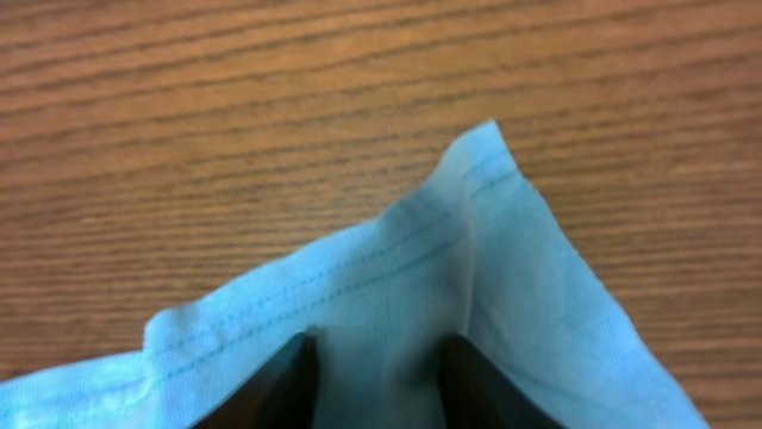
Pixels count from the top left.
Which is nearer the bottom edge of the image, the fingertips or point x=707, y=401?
point x=707, y=401
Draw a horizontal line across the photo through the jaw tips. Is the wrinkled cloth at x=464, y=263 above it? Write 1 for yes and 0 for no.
1
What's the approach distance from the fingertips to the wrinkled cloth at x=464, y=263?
about 0.020 metres
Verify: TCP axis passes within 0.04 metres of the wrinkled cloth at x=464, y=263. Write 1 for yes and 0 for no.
1
